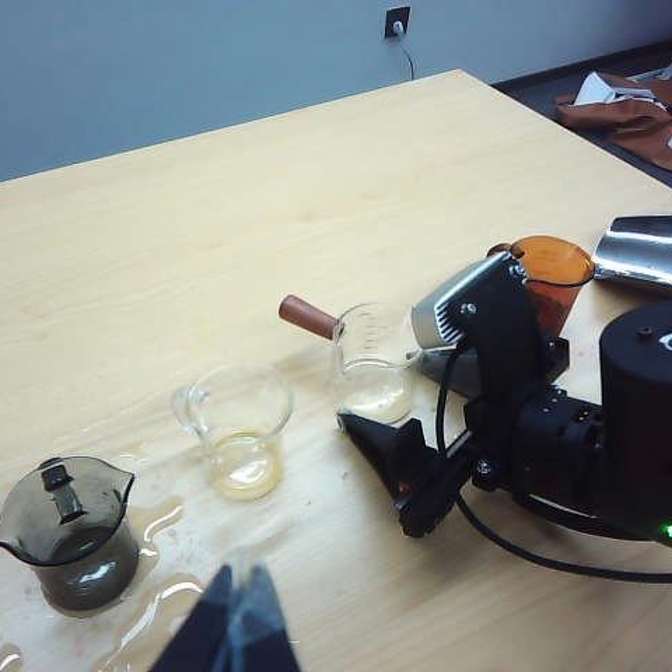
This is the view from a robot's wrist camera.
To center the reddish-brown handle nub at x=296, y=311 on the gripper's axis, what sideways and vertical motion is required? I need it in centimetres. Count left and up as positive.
(-0.3, -11.6)
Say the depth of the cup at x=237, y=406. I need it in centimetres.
43.1
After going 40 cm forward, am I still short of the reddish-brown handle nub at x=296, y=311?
nope
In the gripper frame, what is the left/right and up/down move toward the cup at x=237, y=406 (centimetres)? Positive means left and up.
(+3.6, -17.0)
